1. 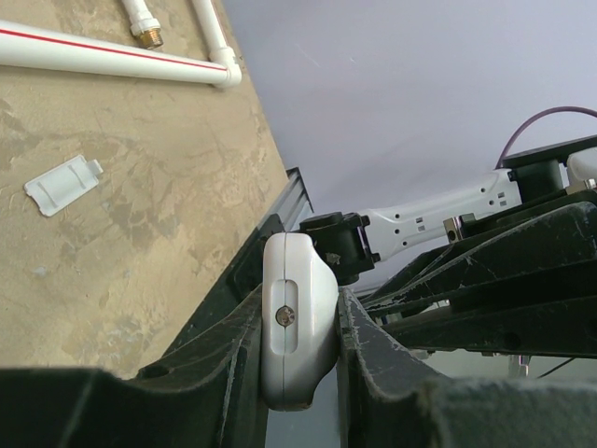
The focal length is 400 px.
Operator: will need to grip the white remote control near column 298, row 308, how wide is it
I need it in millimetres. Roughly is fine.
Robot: about 19 millimetres
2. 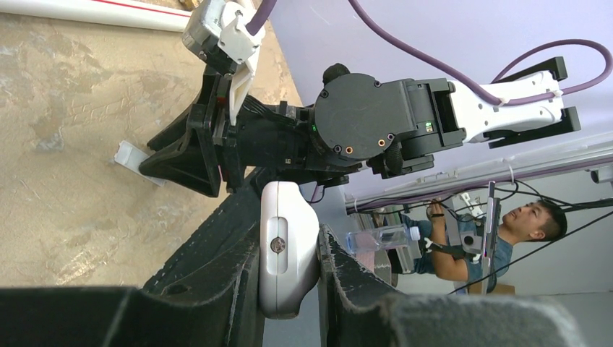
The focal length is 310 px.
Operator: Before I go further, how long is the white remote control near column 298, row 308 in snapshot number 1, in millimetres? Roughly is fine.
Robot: about 46 millimetres
